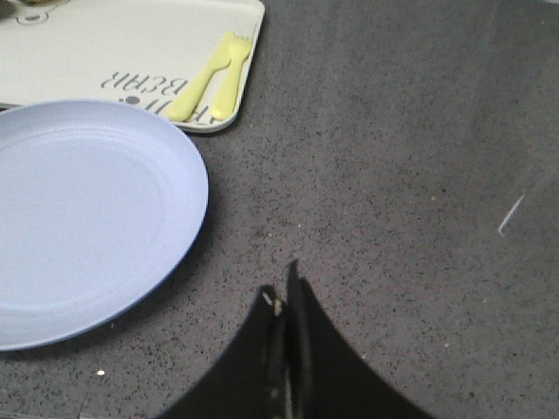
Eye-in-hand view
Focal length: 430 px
pixel <377, 382> distance to camera:
7 cm
pixel <360, 103> distance to camera:
45 cm
pixel <458, 346> distance to camera:
29 cm
pixel <370, 161> distance to camera:
40 cm
pixel <451, 269> distance to camera:
33 cm
